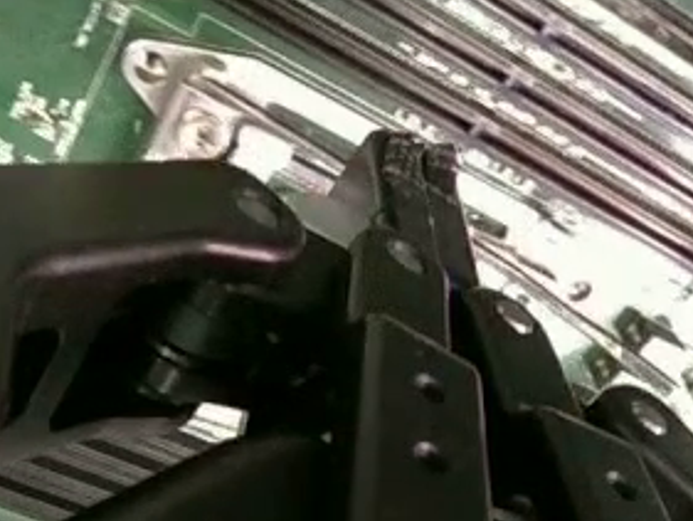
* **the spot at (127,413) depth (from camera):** 109 millimetres
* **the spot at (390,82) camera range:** 172 millimetres
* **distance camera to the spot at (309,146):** 176 millimetres
